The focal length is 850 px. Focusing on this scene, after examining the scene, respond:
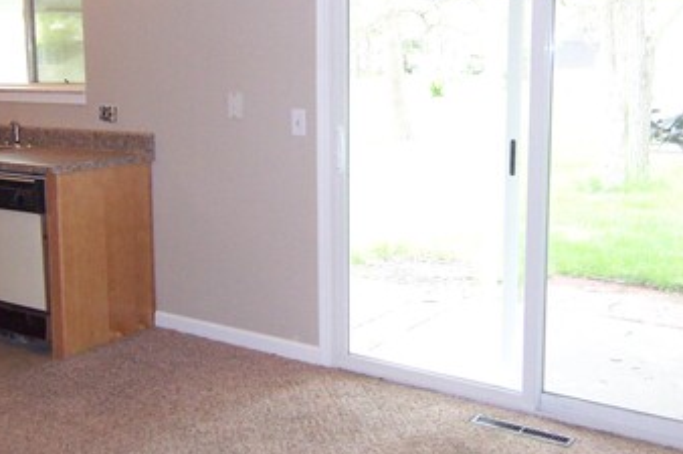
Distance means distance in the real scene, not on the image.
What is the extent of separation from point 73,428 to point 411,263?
190 centimetres

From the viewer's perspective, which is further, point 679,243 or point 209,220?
point 209,220

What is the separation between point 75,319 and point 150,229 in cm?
66

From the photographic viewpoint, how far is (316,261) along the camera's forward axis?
4.03 metres

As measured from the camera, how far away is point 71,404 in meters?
3.59

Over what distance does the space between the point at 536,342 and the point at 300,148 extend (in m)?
1.36

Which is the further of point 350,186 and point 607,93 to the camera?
point 350,186

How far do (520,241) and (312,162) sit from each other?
1.00 m

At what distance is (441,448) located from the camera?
3.25 meters

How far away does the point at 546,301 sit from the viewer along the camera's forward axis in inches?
140

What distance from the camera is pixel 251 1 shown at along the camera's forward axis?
4.02 meters

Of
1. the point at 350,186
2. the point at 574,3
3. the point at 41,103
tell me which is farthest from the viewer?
the point at 41,103

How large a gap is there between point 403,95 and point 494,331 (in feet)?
3.96

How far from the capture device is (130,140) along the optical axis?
455cm

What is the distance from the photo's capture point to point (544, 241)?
3.49 meters

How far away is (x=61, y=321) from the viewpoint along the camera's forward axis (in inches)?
162

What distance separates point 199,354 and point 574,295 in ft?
5.94

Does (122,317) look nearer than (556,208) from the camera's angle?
No

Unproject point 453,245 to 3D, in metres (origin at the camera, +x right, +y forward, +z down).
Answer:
(0.54, 4.21, 0.09)

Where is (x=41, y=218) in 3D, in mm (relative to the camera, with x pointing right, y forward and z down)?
(-1463, 4054, -39)

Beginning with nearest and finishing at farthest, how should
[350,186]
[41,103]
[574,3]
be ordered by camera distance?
[574,3] < [350,186] < [41,103]

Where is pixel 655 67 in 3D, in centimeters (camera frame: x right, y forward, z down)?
(119, 329, -61)

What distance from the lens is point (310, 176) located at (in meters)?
3.98
